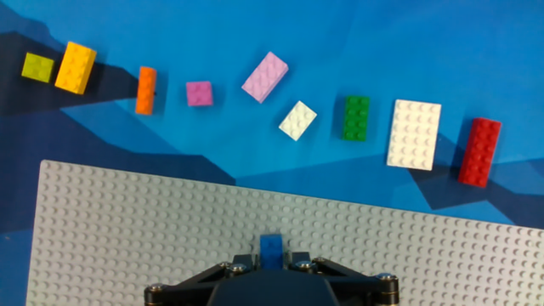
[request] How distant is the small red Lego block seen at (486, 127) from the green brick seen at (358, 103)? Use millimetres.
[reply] 94
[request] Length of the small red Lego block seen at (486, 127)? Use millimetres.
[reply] 49
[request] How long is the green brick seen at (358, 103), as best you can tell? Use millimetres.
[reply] 30
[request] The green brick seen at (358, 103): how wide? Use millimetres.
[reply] 16
